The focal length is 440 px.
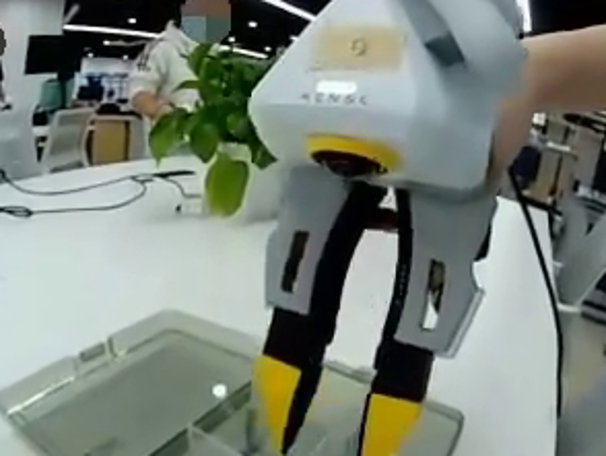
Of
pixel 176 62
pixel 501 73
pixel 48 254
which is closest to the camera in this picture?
pixel 501 73

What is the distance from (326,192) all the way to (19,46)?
5.666m

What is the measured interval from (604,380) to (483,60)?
319mm

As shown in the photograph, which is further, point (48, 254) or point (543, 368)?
point (48, 254)

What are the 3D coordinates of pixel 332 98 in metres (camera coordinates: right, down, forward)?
(0.007, -0.034, 0.109)

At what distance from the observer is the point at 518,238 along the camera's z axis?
0.985 meters

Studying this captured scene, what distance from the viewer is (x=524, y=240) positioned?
38.48 inches

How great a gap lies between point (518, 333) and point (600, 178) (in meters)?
3.336

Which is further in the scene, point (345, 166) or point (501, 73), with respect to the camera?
point (345, 166)

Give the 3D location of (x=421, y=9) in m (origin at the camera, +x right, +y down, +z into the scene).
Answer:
(0.031, -0.063, 0.108)

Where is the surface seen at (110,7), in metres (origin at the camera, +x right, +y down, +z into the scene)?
(-2.494, -3.083, 4.886)

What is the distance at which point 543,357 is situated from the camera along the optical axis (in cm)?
40.0

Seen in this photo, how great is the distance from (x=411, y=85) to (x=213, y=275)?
1.379 ft

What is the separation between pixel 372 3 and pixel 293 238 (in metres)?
0.103

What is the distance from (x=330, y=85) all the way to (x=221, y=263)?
1.460 ft

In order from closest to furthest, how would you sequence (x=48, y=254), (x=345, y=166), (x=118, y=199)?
(x=345, y=166), (x=48, y=254), (x=118, y=199)

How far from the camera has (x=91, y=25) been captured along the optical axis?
5.004 meters

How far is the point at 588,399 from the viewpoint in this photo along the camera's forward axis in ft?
0.955

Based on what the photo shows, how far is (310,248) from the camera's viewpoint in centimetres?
18.1

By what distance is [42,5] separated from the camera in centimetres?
423.0

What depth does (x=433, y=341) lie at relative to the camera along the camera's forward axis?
156 millimetres

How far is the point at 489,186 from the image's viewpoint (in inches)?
6.05

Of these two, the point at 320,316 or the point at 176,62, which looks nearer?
the point at 320,316
